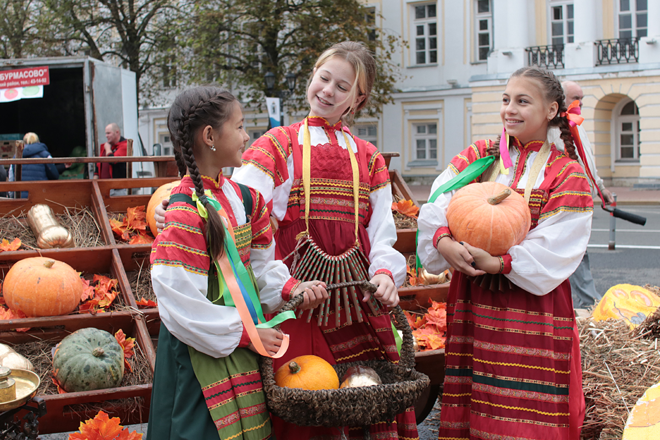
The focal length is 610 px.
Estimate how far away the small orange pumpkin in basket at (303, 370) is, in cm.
204.5
